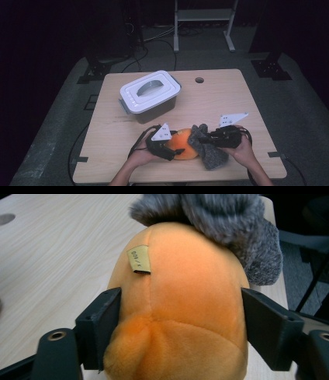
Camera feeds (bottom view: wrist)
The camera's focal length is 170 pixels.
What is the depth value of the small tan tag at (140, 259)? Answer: 8 cm.
